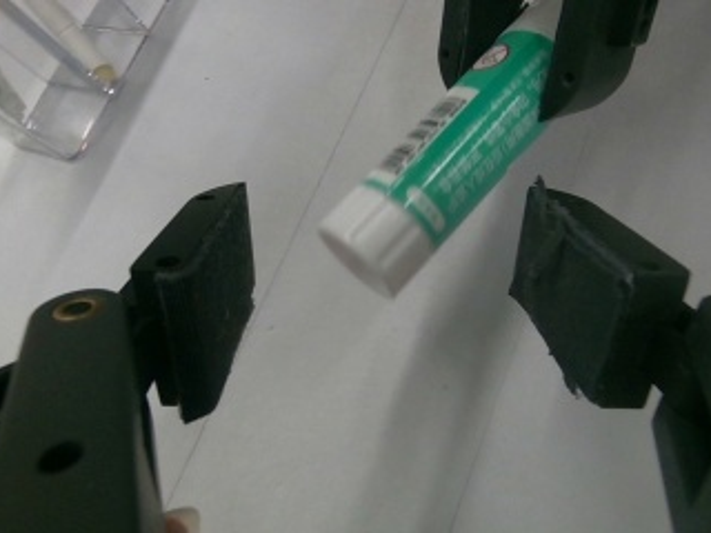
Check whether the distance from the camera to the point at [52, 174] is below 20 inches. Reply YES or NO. YES
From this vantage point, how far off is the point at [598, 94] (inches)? Estimated at 5 inches.
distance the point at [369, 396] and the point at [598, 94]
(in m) Estimated: 0.11 meters.
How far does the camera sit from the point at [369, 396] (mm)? I'd say 163 millimeters.
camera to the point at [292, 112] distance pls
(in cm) Depth: 22 centimeters.
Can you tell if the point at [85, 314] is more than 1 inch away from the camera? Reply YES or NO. YES
